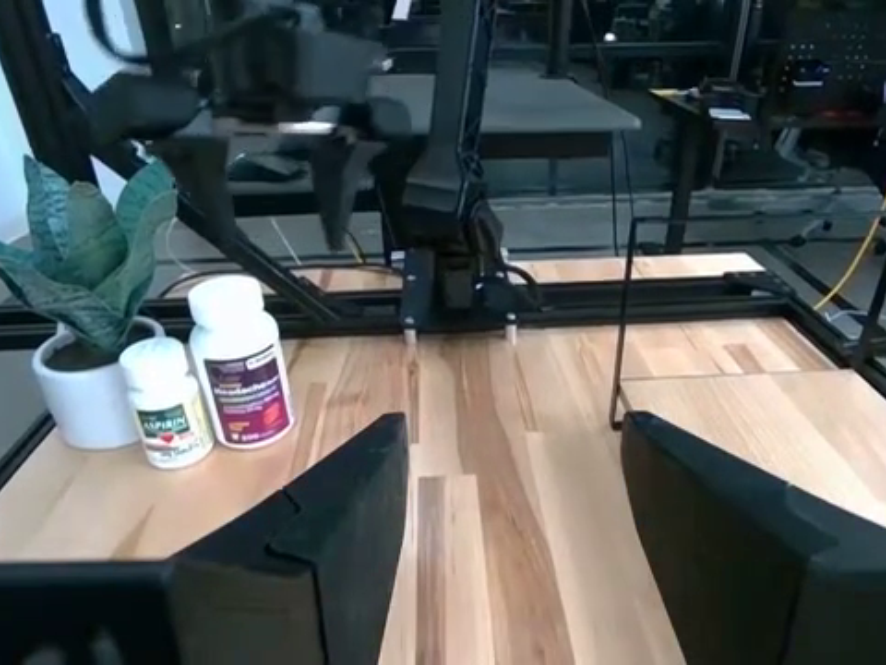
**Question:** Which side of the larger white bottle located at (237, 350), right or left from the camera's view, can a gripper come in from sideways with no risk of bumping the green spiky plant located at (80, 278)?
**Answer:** Right

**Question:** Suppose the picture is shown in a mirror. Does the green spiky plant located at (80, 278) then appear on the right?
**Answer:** Yes

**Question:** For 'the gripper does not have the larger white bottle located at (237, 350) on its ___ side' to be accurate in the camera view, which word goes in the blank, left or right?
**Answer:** Right

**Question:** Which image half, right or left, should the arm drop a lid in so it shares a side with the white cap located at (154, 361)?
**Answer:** Left

